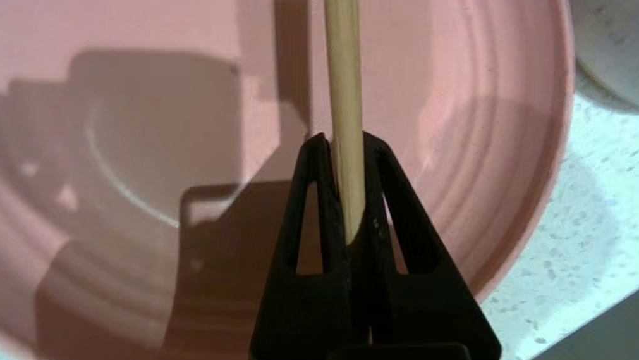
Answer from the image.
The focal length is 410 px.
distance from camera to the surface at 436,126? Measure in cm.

14.7 cm

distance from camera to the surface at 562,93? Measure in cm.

13.3 cm

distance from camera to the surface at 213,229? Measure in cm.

13.4 cm

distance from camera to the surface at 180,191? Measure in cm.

13.2 cm

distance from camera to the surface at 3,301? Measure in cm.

10.7 cm

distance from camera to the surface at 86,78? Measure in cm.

12.6 cm

